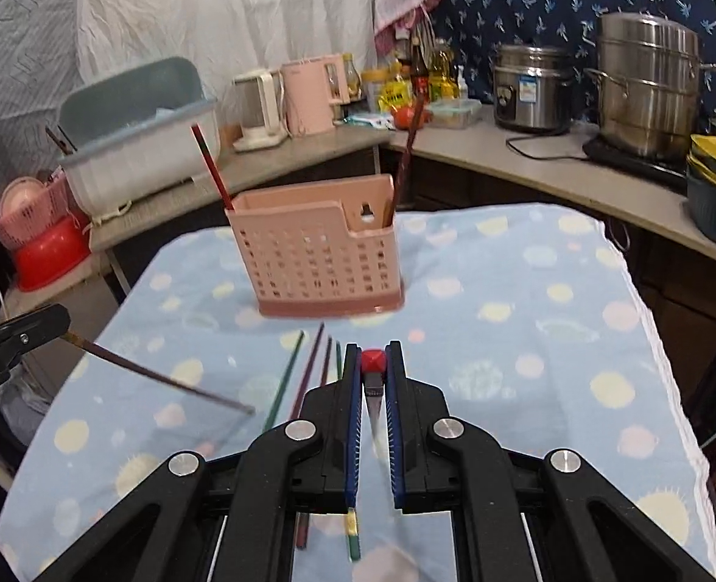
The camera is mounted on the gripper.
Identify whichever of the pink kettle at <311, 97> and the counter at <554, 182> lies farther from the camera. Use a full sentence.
Given the pink kettle at <311, 97> and the counter at <554, 182>, the farther one from the lens is the pink kettle.
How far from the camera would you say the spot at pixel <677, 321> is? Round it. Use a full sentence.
The spot at pixel <677, 321> sits 62cm from the camera.
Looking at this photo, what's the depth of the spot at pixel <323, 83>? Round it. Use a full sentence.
The range from the camera to the spot at pixel <323, 83> is 98cm.
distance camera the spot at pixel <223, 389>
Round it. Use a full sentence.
The z-distance from the camera to the spot at pixel <223, 389> is 39cm.
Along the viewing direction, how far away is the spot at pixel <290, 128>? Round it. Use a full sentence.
The spot at pixel <290, 128> lies at roughly 105cm from the camera.
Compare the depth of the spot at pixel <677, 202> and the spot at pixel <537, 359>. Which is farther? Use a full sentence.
Comparing the spot at pixel <537, 359> and the spot at pixel <677, 202>, the more distant object is the spot at pixel <677, 202>.
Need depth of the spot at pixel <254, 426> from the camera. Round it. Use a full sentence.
The distance from the camera to the spot at pixel <254, 426> comes out to 35cm.
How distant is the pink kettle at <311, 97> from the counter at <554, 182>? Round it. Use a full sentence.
Going straight from the counter at <554, 182> to the pink kettle at <311, 97> covers 71cm.
